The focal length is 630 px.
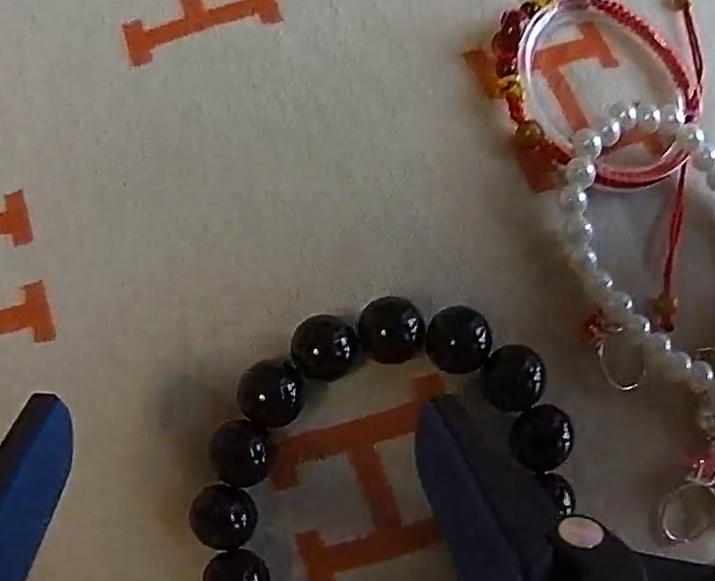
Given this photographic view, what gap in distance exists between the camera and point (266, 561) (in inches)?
5.45

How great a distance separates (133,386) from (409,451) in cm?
6.8

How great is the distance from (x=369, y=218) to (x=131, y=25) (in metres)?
0.091

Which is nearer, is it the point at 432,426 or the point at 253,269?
the point at 432,426

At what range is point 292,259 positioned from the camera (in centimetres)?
15.2

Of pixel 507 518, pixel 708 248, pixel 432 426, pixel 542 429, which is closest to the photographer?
pixel 507 518

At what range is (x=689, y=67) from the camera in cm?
16.5

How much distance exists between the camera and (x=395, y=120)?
0.159m

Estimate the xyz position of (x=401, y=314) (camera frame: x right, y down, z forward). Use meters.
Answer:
(0.010, 0.005, 0.138)

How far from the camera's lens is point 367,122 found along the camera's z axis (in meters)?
0.159

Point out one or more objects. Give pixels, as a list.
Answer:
- black bead bracelet (330, 349)

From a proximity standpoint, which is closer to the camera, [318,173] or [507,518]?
[507,518]

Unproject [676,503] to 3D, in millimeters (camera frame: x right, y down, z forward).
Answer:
(86, 56, 142)

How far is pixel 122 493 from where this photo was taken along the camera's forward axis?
14.0 centimetres

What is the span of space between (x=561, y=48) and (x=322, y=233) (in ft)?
0.292

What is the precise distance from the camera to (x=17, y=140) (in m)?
0.156

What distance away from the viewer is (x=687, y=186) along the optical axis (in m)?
0.158

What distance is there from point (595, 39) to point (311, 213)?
0.100m
